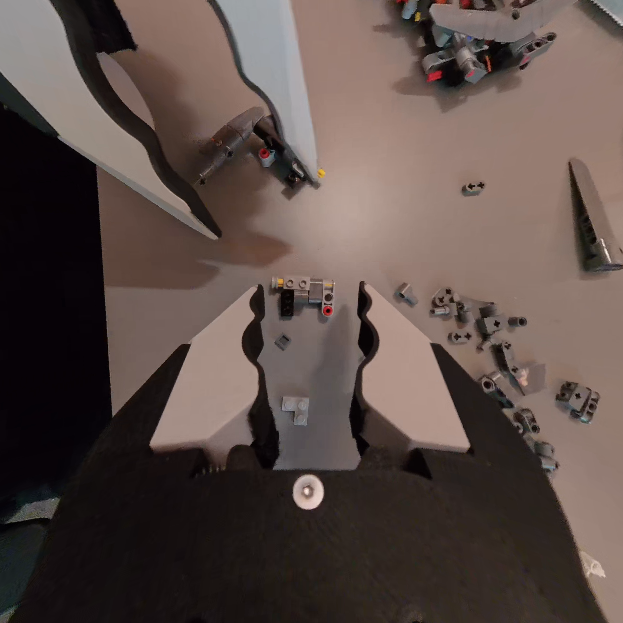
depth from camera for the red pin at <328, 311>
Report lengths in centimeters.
16.5 centimeters
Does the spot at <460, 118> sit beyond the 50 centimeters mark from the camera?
no
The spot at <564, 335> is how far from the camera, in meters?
0.186 meters
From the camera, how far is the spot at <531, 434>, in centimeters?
17.7 centimeters
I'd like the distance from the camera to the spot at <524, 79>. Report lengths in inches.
7.8 inches
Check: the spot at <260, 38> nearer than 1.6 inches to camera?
no
